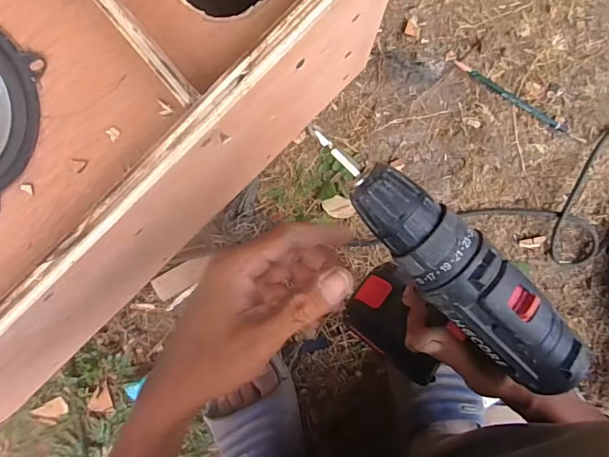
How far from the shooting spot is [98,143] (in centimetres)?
29.4

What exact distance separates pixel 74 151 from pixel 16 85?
0.172ft

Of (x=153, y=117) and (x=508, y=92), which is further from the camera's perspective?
(x=508, y=92)

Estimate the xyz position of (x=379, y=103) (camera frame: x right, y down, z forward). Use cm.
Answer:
(9.2, -15.2, 54.4)

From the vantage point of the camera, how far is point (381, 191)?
23.9 cm

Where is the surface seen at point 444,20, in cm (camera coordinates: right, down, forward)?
(16.9, -25.1, 53.5)

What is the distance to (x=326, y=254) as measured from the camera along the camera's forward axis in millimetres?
329

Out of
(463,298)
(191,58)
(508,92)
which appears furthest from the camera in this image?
(508,92)

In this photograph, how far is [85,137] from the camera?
0.965 feet

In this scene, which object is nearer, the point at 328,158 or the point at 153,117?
the point at 153,117

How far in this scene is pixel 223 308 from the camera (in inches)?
10.60

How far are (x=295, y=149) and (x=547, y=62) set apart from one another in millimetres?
324

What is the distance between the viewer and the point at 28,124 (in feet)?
0.962

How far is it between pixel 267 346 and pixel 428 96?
15.77 inches

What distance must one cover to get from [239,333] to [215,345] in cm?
1.8

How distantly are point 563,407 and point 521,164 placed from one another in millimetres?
308

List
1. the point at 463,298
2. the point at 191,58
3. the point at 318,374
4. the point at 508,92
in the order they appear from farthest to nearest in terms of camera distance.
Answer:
the point at 318,374
the point at 508,92
the point at 191,58
the point at 463,298

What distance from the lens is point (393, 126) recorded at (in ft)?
1.786

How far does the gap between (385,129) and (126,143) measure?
33.7 centimetres

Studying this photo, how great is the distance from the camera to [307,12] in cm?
25.3

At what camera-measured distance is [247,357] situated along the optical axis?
26.1cm

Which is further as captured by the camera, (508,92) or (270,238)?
(508,92)

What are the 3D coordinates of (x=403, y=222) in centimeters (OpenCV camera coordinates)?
(5.4, -0.3, 24.1)
